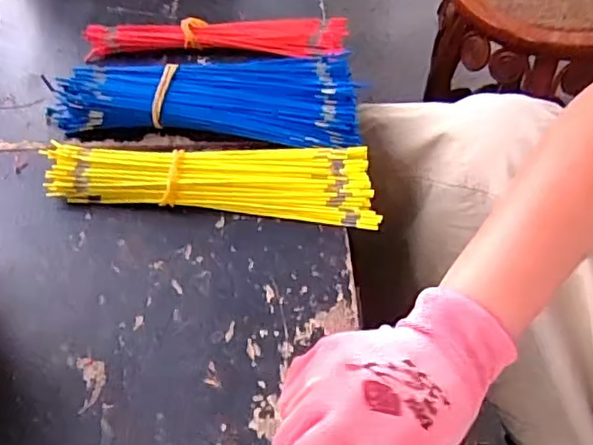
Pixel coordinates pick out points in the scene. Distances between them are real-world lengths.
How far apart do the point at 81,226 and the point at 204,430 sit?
0.602ft

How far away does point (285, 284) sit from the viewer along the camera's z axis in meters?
0.40

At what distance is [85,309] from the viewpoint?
0.40m

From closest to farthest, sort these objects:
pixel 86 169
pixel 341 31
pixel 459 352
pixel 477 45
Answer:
pixel 459 352 < pixel 86 169 < pixel 341 31 < pixel 477 45

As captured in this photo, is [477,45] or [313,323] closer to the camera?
[313,323]

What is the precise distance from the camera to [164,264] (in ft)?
1.36

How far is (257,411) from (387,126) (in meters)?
0.29

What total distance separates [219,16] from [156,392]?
40.1cm

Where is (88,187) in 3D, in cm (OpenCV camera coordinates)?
(-15.4, -2.6, 44.4)

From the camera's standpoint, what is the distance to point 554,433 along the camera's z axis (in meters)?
0.49

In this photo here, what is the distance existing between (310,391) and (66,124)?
0.33 metres

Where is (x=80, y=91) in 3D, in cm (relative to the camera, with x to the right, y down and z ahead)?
(-17.2, -10.5, 47.9)

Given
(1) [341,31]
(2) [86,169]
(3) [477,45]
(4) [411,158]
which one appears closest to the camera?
(2) [86,169]

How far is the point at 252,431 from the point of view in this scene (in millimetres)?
340

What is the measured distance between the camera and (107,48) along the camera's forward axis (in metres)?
0.56

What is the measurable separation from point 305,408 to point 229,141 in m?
0.27

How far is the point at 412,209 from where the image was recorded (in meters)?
0.53

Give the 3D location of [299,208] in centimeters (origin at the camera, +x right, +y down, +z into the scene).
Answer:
(0.2, -1.0, 43.4)

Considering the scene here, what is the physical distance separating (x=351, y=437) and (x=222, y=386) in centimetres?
12.6

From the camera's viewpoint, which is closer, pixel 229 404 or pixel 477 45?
pixel 229 404

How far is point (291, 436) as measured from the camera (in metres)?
0.27

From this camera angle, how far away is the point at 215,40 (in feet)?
1.84

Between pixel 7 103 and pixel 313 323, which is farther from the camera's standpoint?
pixel 7 103
